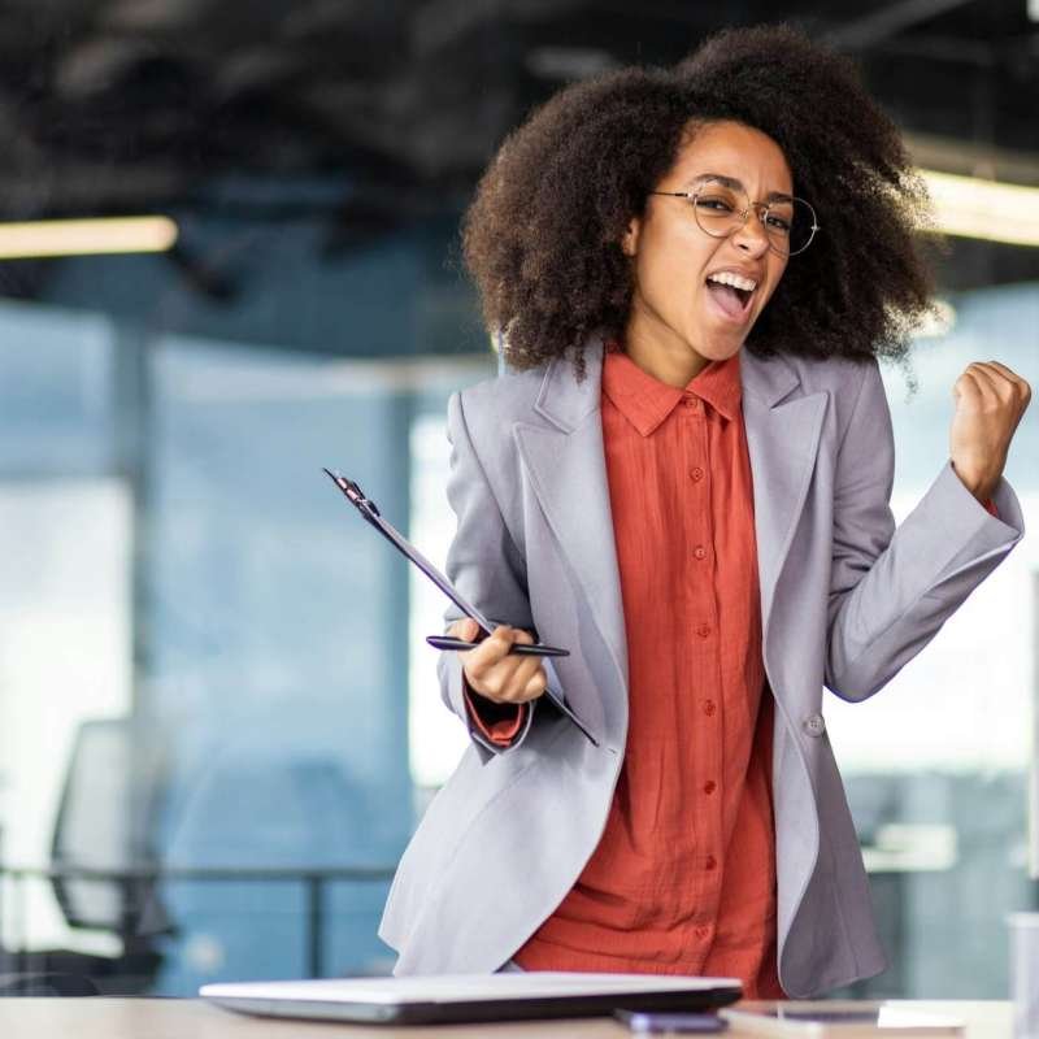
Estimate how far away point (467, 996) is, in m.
2.119
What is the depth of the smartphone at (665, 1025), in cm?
207.1
